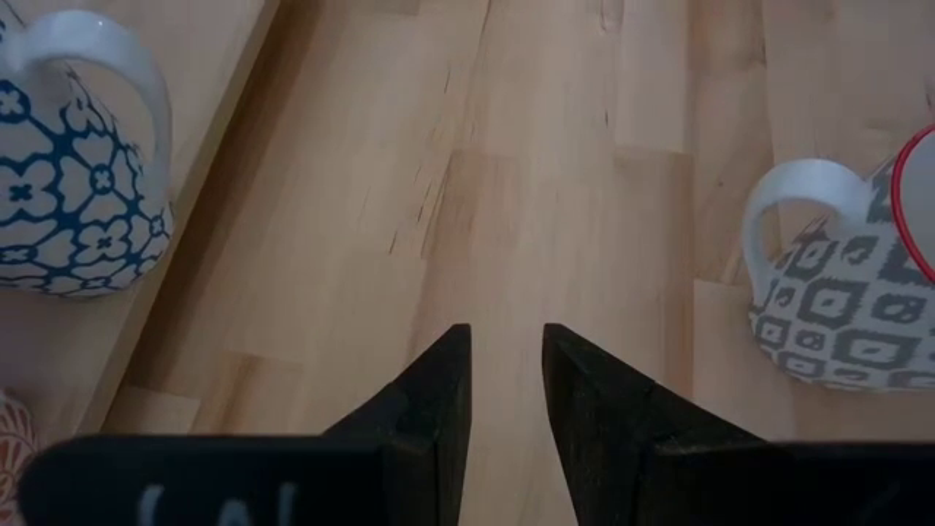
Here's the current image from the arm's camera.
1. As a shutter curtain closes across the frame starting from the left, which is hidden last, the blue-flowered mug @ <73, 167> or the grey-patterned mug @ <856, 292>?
The grey-patterned mug
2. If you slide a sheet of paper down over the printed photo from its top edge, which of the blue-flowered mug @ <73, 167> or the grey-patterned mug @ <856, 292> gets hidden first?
The blue-flowered mug
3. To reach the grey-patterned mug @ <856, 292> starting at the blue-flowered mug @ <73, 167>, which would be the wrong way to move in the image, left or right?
Left
